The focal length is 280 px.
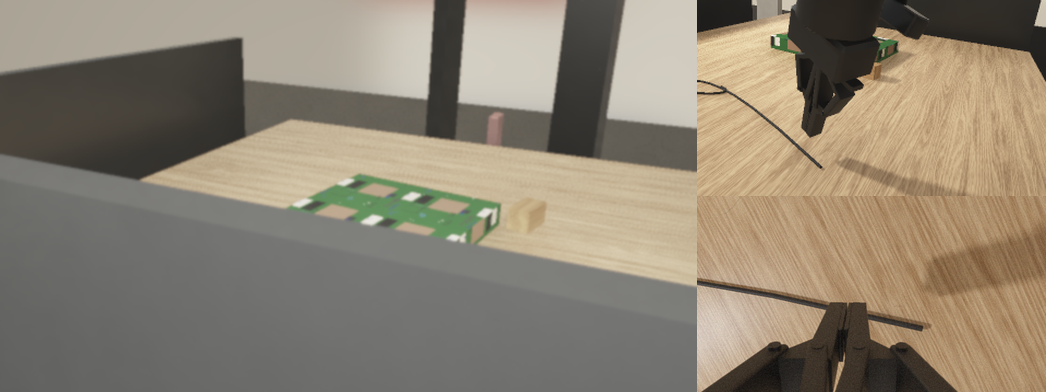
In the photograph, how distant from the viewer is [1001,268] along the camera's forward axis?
0.477ft

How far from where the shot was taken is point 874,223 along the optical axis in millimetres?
160

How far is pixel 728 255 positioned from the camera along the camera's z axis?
196mm

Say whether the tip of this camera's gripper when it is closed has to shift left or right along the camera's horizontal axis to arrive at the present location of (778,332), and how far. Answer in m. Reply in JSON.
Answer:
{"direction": "left", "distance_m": 0.054}

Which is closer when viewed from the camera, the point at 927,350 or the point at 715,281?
the point at 927,350

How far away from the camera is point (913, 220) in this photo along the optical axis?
153 millimetres

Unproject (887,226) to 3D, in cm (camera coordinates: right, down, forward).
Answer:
(0.9, -3.8, 15.8)

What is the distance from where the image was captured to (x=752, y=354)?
8.37 inches

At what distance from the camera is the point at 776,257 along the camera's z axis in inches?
7.28

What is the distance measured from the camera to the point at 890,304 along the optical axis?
169 mm

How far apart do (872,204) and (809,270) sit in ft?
0.19

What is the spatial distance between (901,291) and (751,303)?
0.359ft

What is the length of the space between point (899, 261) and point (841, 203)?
48 millimetres

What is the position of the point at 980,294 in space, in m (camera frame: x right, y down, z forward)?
(0.059, 0.000, 0.152)

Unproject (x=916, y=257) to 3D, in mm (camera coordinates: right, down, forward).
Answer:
(25, -21, 157)

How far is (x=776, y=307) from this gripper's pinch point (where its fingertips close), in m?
0.07

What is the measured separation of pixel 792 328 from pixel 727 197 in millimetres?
97

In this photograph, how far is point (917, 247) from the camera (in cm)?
15.6

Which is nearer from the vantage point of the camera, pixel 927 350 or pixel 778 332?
pixel 927 350

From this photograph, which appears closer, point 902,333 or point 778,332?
point 902,333

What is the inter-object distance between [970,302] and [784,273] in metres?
0.12

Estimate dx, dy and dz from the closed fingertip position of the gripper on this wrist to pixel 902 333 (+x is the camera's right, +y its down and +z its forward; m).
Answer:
(0.031, 0.012, 0.024)

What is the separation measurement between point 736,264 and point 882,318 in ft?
0.36

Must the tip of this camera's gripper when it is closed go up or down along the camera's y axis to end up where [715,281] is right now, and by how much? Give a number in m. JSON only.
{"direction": "up", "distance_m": 0.021}

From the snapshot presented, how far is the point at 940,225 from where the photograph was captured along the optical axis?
149 millimetres
